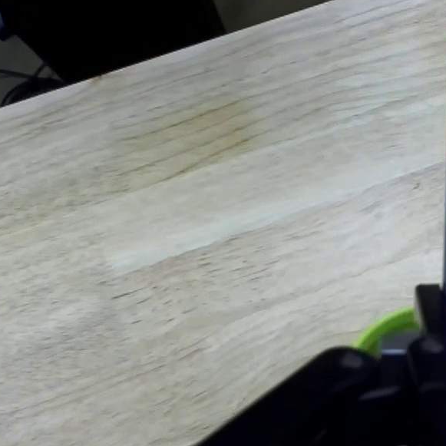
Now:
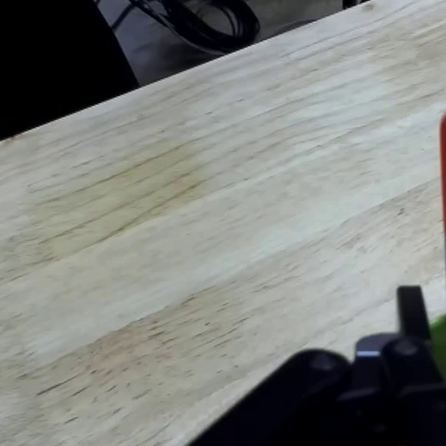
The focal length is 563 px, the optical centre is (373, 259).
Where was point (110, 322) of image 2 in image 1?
[170, 248]
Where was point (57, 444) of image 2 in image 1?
[126, 338]
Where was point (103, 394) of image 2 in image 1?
[161, 305]
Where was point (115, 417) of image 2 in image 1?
[169, 324]
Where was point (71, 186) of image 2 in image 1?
[144, 127]
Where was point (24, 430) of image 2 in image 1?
[102, 324]
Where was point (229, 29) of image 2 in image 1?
out of view
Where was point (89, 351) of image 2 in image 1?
[152, 270]
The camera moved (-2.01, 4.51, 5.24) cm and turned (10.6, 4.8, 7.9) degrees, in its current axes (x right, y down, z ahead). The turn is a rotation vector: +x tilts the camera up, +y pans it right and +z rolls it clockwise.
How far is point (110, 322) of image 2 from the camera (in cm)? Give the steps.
In image 1: (170, 248)
Lens distortion: small
Corrected for the turn = (170, 248) rotated by (-10.6, -4.8, -7.9) degrees = (118, 387)
Parallax in y = 387 - 322 = 65 px
Pixels from centre = 387 - 259 = 128 px
Depth = (focal length * move down - pixels from centre * move ahead) / parallax = (563 * 4.51 - 128 * 5.24) / 65 = (2539.13 - 670.72) / 65 = 1868.41 / 65 = 28.7 cm
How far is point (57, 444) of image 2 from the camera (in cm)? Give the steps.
In image 1: (126, 338)
Lens distortion: small
Corrected for the turn = (126, 338) rotated by (-10.6, -4.8, -7.9) degrees = (75, 495)
Parallax in y = 495 - 444 = 51 px
Pixels from centre = 495 - 259 = 236 px
Depth = (focal length * move down - pixels from centre * move ahead) / parallax = (563 * 4.51 - 236 * 5.24) / 51 = (2539.13 - 1236.64) / 51 = 1302.49 / 51 = 25.5 cm
